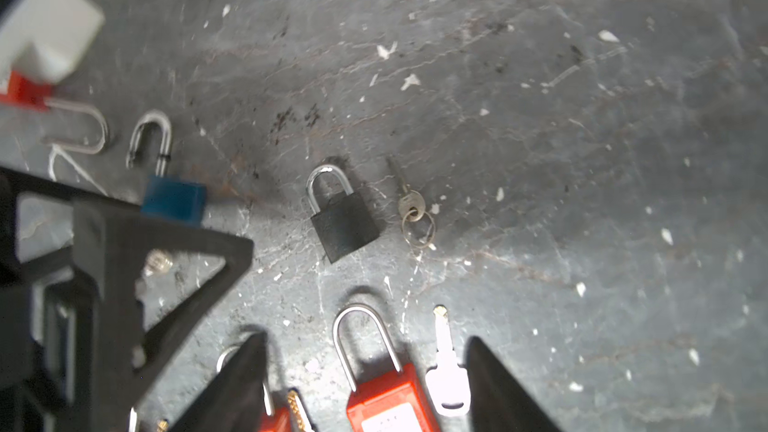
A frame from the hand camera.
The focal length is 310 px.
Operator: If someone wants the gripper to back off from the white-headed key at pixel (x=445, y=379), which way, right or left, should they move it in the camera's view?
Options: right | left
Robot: left
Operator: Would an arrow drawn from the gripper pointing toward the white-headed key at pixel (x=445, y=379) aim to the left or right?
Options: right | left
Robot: right
